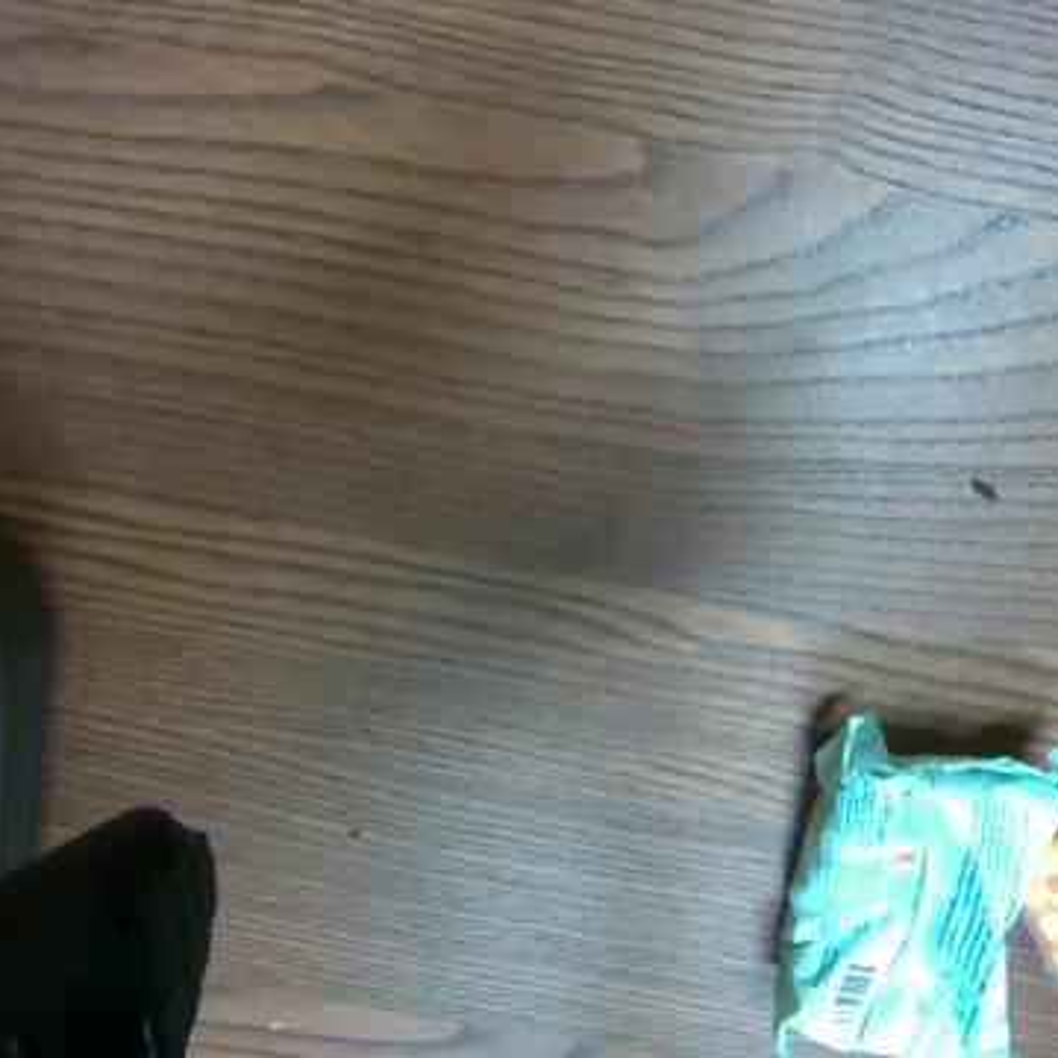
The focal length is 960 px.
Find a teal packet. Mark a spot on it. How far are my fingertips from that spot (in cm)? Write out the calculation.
Where the fingertips would meet: at (646, 870), depth ≈ 9.5 cm
Teal packet: at (930, 824), depth ≈ 26.8 cm
Ahead = object depth - fingertip depth = 26.8 - 9.5 = 17.3 cm
Right of the fingertips ≈ 7.8 cm
Down from the fingertips ≈ 4.8 cm
Distance = √(ahead² + right² + down²) = √(17.3² + 7.8² + 4.8²) = 19.6 cm
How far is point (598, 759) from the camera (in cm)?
29.5
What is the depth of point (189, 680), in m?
0.290
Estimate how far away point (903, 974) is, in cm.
28.4
